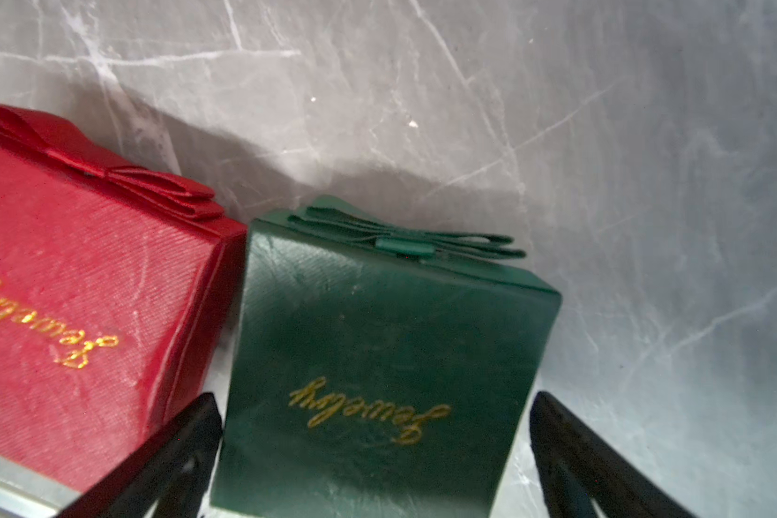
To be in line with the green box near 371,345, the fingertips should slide 0.1 cm to the left.
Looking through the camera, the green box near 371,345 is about 8.3 cm away.
